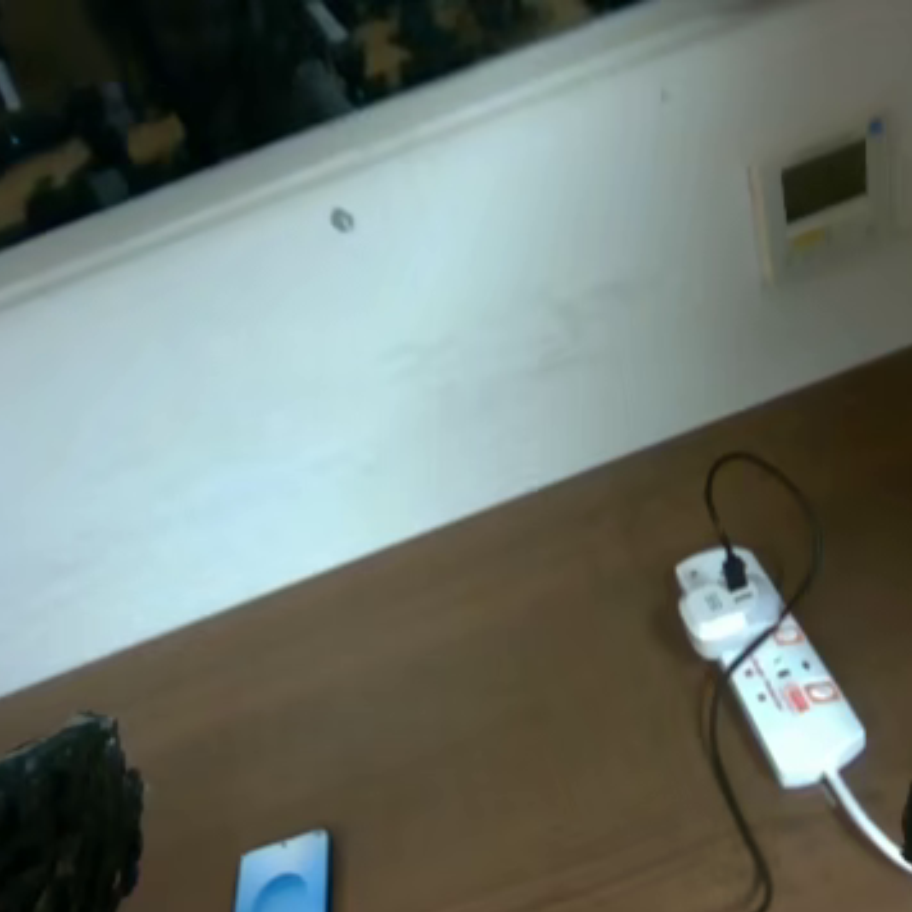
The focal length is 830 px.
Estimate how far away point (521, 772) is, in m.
0.621
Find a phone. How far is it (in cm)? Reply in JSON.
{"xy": [285, 869], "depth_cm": 60.7}
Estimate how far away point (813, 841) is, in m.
0.525
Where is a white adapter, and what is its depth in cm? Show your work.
Location: (803, 718)
Opposite edges: (731, 685), (805, 638)
Span in the image = sqrt((805 - 731)^2 + (685 - 638)^2) = 88 px
Actual span ≈ 6.5 cm
Depth = focal length * actual span / span in the image = 830 * 6.5 / 88 = 61.3 cm
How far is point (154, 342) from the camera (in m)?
0.681
